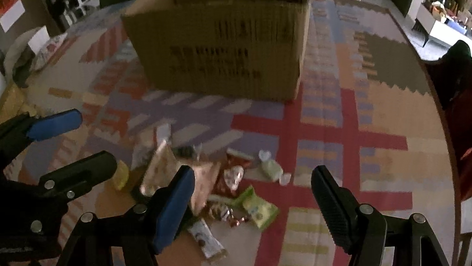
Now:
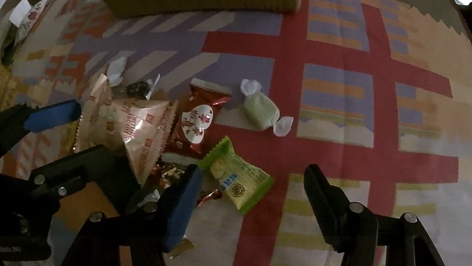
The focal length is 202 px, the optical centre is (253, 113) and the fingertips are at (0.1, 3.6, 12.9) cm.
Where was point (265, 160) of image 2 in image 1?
[274, 199]
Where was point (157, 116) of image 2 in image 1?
[206, 172]
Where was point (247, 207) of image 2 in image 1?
[264, 227]
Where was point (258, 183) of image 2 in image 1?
[270, 212]
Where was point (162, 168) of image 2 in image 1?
[210, 205]
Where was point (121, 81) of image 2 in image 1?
[171, 143]
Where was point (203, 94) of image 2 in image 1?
[237, 160]
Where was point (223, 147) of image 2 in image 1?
[249, 191]
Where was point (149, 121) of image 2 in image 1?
[202, 175]
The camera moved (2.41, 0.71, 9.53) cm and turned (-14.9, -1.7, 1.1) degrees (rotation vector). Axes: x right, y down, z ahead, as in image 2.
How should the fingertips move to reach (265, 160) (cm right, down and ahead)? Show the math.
In image 1: (274, 199)
Lens distortion: too large to triangulate
Estimated depth ≈ 13.7 cm
Right of the camera = (x - centre x) × depth / focal length = (265 - 253) × 13.7 / 202 = 0.8 cm
Down from the camera = (y - centre y) × depth / focal length = (160 - 113) × 13.7 / 202 = 3.2 cm
From the fingertips = (right, down, depth) - fingertips = (0.8, 3.2, 13.7) - (0.1, 3.6, 12.9) = (0.7, -0.4, 0.8) cm
Between the fingers? maybe
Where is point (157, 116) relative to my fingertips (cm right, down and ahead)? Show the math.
In image 1: (206, 172)
Lens distortion: too large to triangulate
Estimated depth ≈ 13.1 cm
Right of the camera ≈ -6.8 cm
Down from the camera ≈ 0.3 cm
From the fingertips = (right, down, depth) - fingertips = (-6.8, 0.3, 13.1) - (0.1, 3.6, 12.9) = (-6.9, -3.3, 0.2) cm
Between the fingers? no
